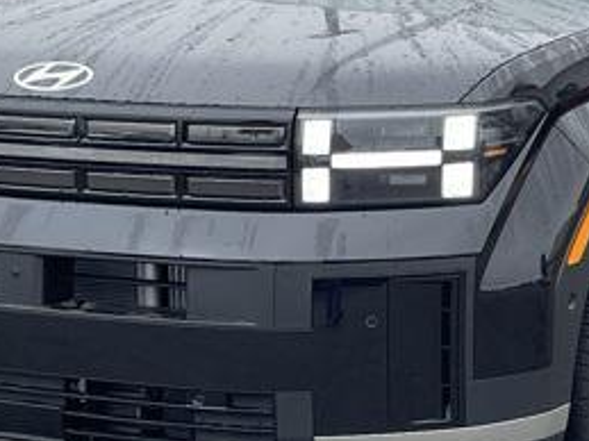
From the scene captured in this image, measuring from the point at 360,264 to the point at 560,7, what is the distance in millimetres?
971

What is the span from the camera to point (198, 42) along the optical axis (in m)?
3.94

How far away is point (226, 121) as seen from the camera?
365 centimetres

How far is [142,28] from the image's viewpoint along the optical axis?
13.5 feet

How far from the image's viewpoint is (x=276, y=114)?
143 inches

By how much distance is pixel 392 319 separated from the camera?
362 cm

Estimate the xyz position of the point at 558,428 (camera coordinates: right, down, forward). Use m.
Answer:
(0.52, 0.41, 3.81)

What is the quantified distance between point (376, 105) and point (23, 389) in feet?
2.93

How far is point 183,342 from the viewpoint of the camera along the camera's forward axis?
364 centimetres

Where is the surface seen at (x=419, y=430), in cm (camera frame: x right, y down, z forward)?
(24, 40, 369)

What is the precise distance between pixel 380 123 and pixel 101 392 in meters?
0.75

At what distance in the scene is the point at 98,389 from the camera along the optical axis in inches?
148

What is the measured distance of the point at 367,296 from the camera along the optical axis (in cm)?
360

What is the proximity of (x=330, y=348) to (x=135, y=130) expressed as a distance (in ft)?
1.85

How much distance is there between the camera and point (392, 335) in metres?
3.63

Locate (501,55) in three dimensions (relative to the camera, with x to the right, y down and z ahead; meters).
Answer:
(0.41, -0.33, 3.78)

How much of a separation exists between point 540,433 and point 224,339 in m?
0.66

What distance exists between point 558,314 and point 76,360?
3.06ft
